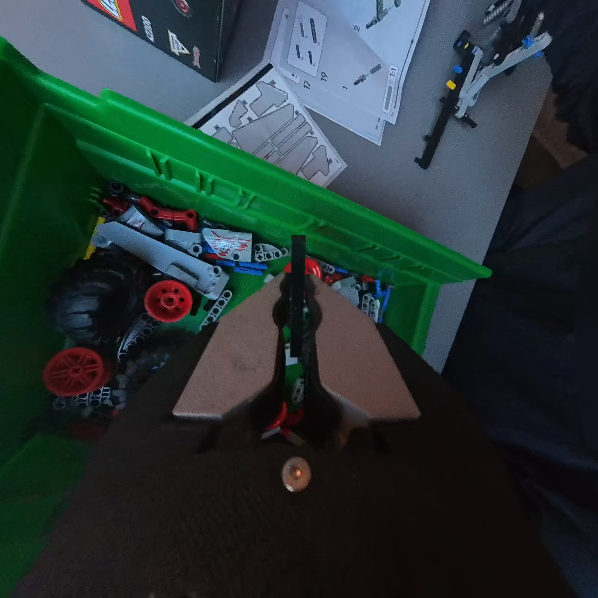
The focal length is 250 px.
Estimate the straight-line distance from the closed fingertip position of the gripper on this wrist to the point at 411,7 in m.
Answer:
0.29

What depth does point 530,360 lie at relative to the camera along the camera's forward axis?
255 mm

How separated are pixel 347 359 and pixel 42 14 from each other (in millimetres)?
283

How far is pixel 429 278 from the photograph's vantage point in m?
0.22

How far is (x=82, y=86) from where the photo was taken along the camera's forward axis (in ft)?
0.56

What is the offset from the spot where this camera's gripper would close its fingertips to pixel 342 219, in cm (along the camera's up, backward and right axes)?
(3.3, 0.1, 2.6)

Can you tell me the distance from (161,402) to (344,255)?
0.18 metres

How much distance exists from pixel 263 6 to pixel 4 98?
0.724 ft

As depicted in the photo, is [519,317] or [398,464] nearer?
[398,464]

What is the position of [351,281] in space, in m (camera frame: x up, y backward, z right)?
(0.017, -0.241, 0.051)

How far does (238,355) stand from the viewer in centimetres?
8.1

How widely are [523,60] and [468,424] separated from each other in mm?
498

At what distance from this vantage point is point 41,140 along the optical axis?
112mm

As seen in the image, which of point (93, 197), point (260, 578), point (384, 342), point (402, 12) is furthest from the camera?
point (402, 12)

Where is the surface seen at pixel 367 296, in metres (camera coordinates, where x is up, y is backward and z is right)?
(0.002, -0.255, 0.070)

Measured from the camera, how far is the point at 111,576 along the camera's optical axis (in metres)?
0.04

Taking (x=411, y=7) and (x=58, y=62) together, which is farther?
(x=411, y=7)

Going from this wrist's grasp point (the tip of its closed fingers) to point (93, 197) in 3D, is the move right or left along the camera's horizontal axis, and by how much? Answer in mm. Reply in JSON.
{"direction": "left", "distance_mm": 130}

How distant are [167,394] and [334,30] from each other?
323mm

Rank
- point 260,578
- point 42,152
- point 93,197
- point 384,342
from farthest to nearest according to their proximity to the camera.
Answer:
point 93,197 > point 42,152 > point 384,342 > point 260,578

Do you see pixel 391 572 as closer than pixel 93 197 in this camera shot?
Yes

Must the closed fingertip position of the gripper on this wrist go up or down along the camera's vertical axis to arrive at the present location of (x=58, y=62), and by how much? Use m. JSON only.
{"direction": "up", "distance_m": 0.142}

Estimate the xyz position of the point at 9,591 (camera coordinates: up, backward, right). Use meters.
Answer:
(-0.119, -0.102, -0.118)

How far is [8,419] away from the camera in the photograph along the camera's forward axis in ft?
0.46

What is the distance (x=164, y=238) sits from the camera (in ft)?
0.62

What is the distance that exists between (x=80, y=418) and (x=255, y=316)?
0.601 ft

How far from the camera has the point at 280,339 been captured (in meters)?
0.09
